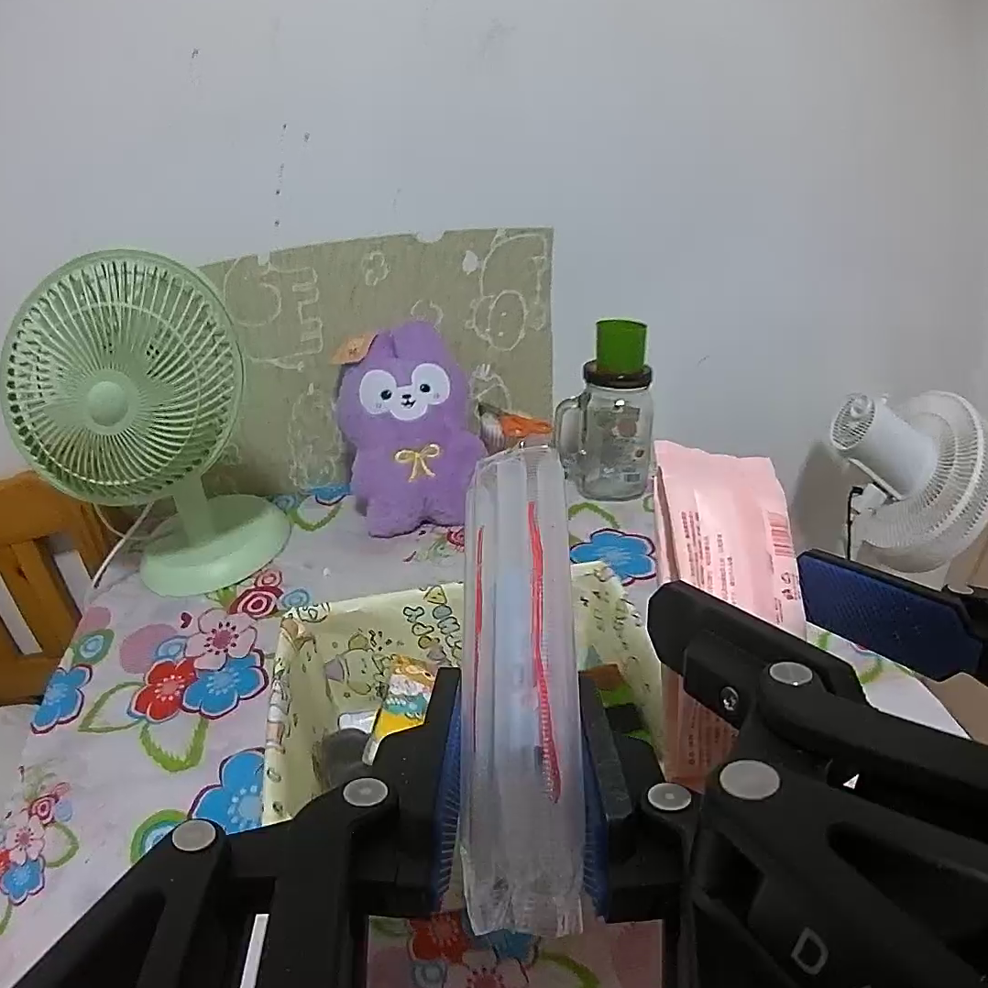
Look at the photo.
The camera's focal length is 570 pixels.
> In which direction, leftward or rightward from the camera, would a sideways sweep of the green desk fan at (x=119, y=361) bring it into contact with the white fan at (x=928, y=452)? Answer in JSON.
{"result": "rightward"}
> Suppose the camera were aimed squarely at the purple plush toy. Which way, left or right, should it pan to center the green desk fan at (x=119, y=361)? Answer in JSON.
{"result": "left"}
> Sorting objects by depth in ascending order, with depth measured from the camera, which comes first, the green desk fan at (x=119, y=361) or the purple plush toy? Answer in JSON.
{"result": "the green desk fan"}
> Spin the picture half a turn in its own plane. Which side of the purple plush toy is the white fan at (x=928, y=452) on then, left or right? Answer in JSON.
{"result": "left"}
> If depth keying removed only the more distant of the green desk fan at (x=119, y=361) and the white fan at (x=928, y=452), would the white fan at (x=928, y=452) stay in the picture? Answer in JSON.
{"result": "no"}
